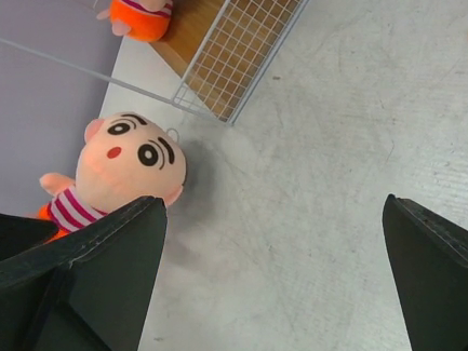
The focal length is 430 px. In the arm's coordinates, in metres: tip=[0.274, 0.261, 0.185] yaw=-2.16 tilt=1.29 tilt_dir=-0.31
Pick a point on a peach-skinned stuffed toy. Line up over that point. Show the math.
Peach-skinned stuffed toy: pixel (131, 160)
Going straight down, the gripper lands at: (464, 239)
Gap right in the image ~ -0.262 m
Gap up in the image ~ 0.084 m
Image right, in the arm's axes = (cos(yaw), sin(yaw)) = (cos(-2.16), sin(-2.16)) = (-0.556, -0.831)
Image up, in the arm's axes = (-sin(yaw), cos(yaw)) = (0.831, -0.556)
Move = gap right * image right + gap up * image up = -0.262 * (-0.556, -0.831) + 0.084 * (0.831, -0.556) = (0.215, 0.171) m
New position = tip + move = (0.274, 0.261) + (0.215, 0.171) = (0.489, 0.432) m
Distance to move = sqrt(0.215**2 + 0.171**2) = 0.275 m
Lined up to begin with (within 0.02 m)? 0.275 >= 0.02, so no
